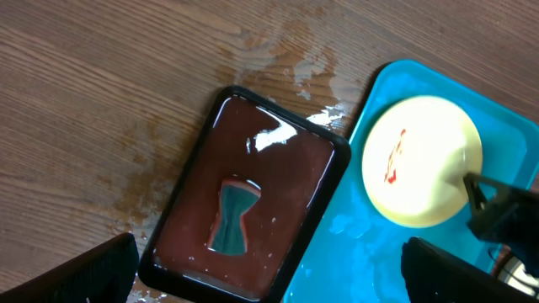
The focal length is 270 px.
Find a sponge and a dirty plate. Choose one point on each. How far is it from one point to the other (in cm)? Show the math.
Sponge: pixel (232, 214), depth: about 37.2 cm
Dirty plate: pixel (421, 160), depth: about 40.6 cm
Gap across the image: about 28.7 cm
Depth gap = 40.6 - 37.2 = 3.4 cm
Straight-line distance = sqrt(gap across the image^2 + depth gap^2) = sqrt(28.7^2 + 3.4^2) = 28.9 cm
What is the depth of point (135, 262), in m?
0.10
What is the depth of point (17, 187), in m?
0.33
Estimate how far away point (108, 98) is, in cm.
33.9
